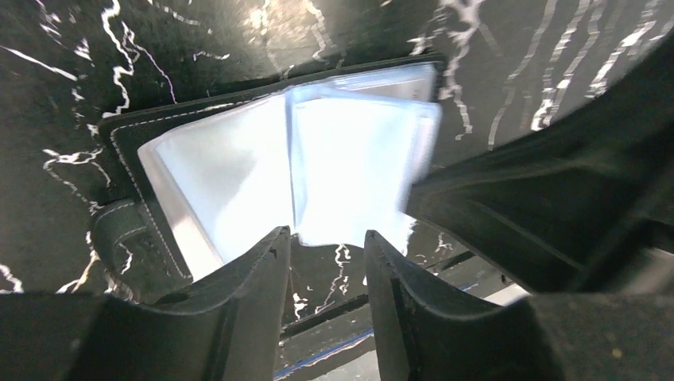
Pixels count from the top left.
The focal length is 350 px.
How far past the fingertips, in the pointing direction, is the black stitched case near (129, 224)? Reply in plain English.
Measured along the approach axis, the fingertips are short of the black stitched case near (129, 224) by 1.1 centimetres.
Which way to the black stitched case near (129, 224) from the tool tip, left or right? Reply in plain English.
With respect to the fingers, the black stitched case near (129, 224) is located on the left.
